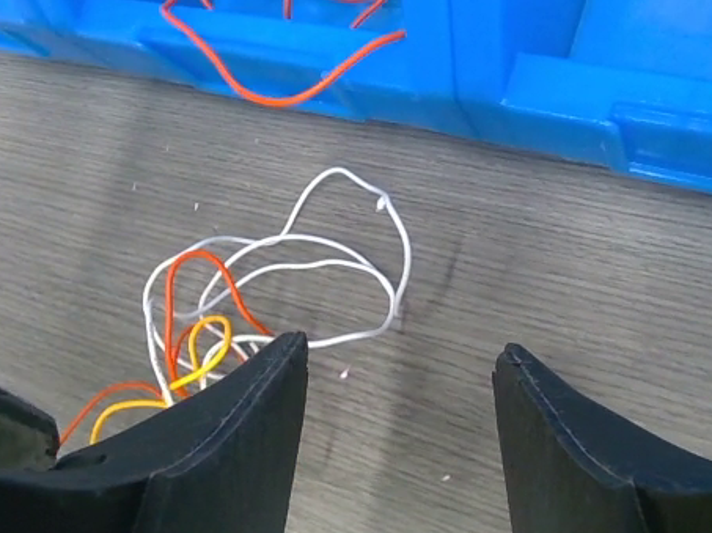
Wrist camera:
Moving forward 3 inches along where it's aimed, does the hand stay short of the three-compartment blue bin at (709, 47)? Yes
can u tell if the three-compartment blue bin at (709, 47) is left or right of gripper Right
